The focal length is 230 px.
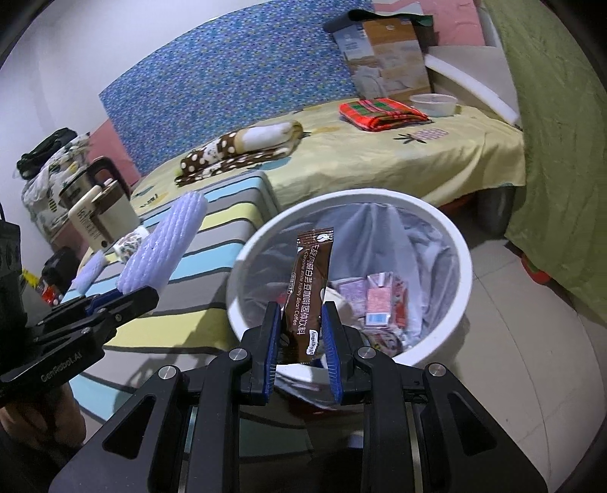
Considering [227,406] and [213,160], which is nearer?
[227,406]

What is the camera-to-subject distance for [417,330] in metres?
0.280

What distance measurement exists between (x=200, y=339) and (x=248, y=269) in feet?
0.314

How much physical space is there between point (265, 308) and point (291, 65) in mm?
1463

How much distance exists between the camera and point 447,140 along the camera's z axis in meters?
0.530

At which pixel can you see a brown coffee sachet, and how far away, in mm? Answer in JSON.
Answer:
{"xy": [309, 288], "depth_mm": 134}

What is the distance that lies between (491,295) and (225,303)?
836 millimetres

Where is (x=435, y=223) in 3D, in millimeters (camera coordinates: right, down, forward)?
(153, -31, 224)

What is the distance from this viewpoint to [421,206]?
0.239 meters

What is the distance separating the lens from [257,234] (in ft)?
0.949

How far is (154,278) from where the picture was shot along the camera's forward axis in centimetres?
15.9

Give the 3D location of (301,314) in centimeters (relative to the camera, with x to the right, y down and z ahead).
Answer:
(0.3, 3.4, 12.4)

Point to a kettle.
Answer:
(78, 188)

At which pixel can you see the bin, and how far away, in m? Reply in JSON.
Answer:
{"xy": [465, 288], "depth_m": 0.151}

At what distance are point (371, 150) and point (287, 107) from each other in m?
0.973

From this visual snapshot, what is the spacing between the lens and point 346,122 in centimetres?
86.5

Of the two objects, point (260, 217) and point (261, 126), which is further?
point (261, 126)

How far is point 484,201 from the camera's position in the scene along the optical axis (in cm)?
69.4

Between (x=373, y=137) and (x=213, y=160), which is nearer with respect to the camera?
(x=373, y=137)

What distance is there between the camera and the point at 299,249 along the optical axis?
0.505 ft
